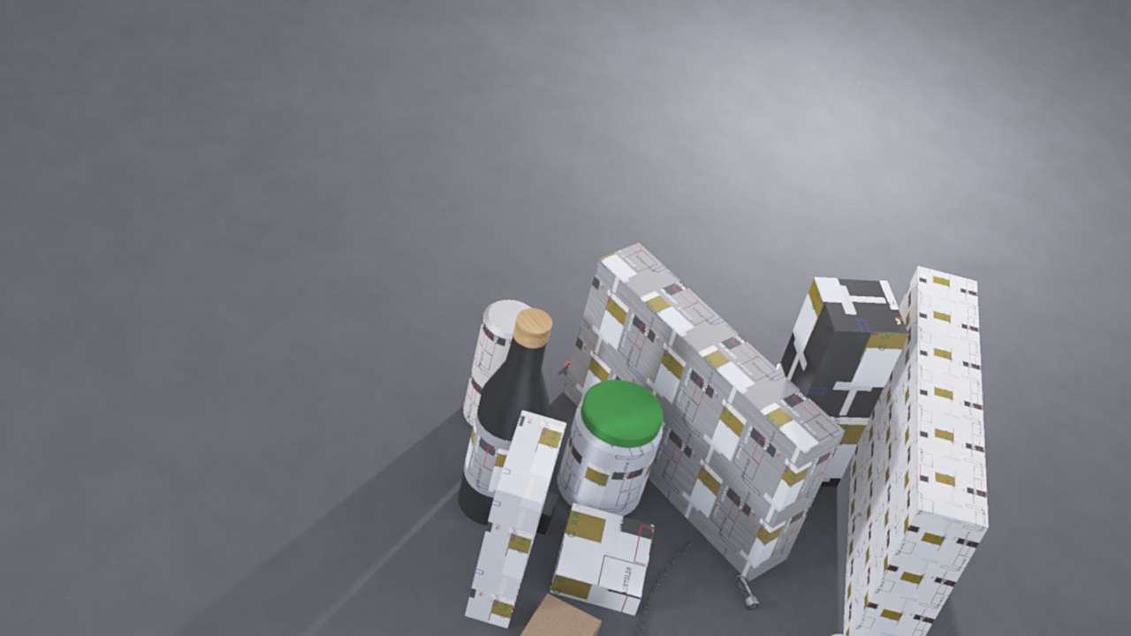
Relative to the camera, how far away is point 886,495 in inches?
54.60

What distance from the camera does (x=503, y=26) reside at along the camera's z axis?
2.041m

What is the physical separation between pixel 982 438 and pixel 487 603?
445 mm

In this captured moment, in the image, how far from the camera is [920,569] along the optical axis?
131.1 centimetres

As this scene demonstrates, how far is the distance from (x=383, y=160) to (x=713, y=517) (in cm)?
60.6

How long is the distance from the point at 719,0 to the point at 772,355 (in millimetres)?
715

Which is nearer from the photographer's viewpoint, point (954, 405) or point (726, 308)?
point (954, 405)

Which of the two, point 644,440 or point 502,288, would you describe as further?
point 502,288

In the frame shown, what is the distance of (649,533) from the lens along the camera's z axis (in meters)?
1.420

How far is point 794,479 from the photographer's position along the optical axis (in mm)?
1342

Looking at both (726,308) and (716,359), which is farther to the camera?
(726,308)

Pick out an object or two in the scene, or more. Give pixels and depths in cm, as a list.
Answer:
- bottle (504, 412): 133.1 cm

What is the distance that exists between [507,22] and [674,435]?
79.7 cm

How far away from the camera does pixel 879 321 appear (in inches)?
55.46

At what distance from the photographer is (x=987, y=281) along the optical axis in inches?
72.42

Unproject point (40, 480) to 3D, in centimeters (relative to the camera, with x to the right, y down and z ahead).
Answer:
(-45.8, 14.2, 136.7)

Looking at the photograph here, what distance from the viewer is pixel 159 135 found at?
68.62 inches

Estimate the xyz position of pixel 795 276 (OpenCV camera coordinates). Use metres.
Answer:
(0.261, -0.047, 1.776)
